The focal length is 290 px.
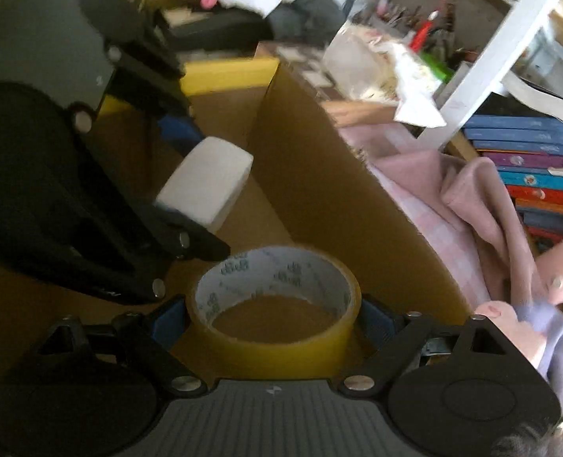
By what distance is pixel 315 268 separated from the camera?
156 mm

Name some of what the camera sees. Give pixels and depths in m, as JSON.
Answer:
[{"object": "box", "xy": [341, 202], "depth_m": 0.191}, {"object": "block", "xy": [207, 179], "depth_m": 0.139}]

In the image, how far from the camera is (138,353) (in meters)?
0.06

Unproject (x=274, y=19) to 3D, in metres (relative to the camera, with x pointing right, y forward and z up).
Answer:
(-0.008, 0.427, 0.372)

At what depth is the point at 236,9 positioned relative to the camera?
0.43 meters

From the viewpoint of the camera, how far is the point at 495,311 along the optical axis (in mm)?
239

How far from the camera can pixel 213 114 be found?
20.4cm

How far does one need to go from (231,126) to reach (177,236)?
0.475 feet

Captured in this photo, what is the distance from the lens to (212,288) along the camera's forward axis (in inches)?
5.60

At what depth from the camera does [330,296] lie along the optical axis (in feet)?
0.50

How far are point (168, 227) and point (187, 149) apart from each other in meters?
0.06

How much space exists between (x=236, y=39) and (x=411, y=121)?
0.35 meters

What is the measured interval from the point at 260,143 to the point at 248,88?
59 mm

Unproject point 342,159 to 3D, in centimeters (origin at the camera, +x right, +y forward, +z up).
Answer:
(3.8, 18.0, 4.4)

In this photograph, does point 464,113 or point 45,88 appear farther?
point 464,113

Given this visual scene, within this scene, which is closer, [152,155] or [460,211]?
[152,155]

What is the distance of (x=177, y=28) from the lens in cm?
39.2

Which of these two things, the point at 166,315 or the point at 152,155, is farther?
the point at 152,155
